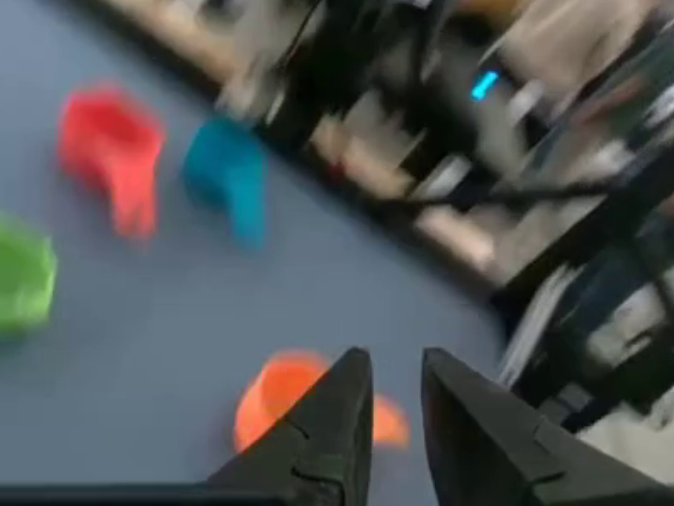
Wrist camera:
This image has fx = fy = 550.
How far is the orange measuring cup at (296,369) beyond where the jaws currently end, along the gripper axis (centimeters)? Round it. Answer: Roughly 25 centimeters ahead of the tips.
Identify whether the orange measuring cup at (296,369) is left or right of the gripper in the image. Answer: I'm going with left.
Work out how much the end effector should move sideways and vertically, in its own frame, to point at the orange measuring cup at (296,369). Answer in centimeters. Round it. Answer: Shift 5 centimeters left and 14 centimeters down.
